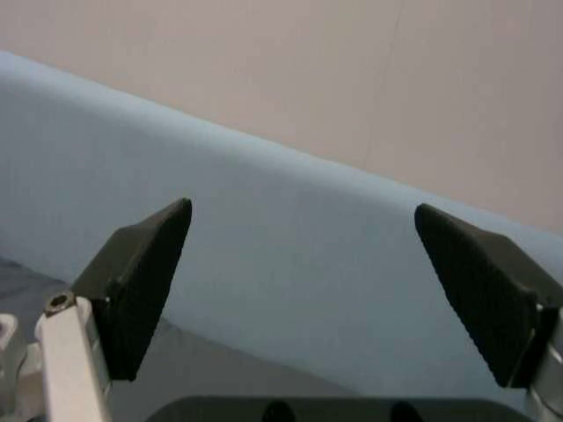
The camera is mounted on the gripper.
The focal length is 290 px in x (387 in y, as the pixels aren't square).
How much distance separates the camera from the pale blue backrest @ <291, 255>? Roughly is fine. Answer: 63 centimeters
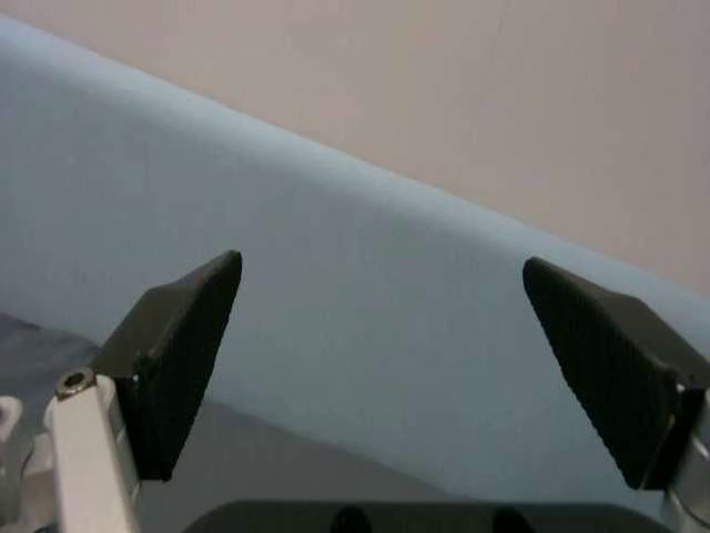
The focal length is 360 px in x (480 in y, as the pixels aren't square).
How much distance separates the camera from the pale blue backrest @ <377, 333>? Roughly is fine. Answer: 59 centimeters
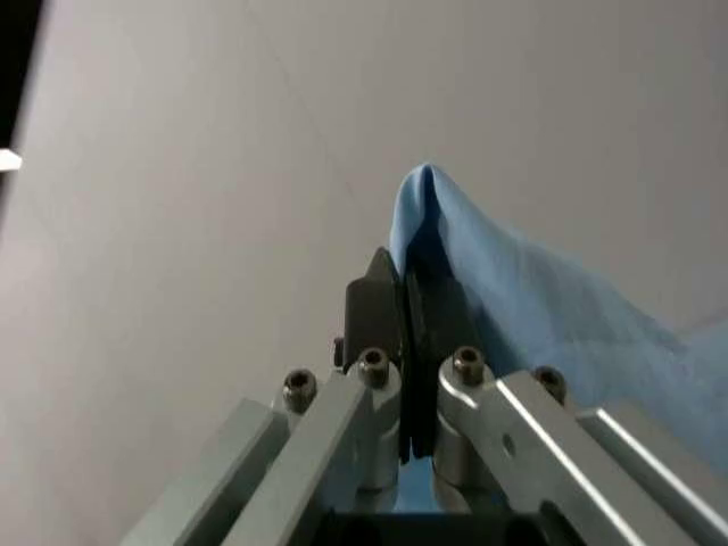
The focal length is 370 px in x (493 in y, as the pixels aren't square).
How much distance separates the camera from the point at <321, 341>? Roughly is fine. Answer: 90 centimeters
